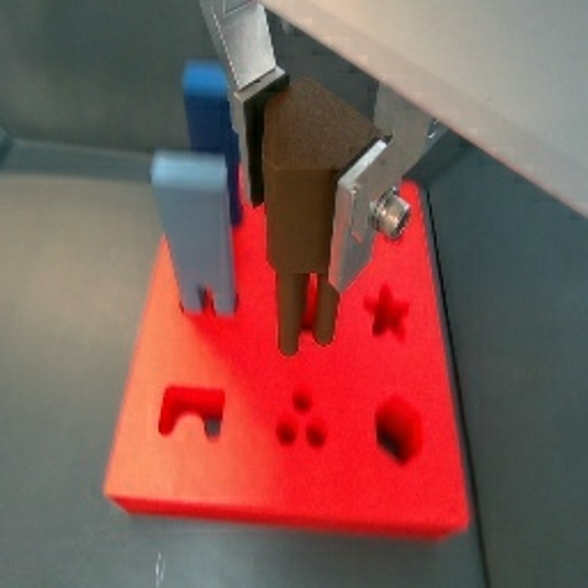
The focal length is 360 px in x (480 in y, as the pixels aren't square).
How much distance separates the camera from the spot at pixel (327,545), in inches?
The spot at pixel (327,545) sits about 10.2 in away.

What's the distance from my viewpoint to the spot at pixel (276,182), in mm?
That's 125 mm.

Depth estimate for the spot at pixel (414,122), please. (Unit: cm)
Estimated at 10.0 cm.

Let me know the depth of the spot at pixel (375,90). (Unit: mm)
Its depth is about 371 mm.

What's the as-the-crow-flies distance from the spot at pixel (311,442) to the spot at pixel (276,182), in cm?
It's about 16.5 cm.

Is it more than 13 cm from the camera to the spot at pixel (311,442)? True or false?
true

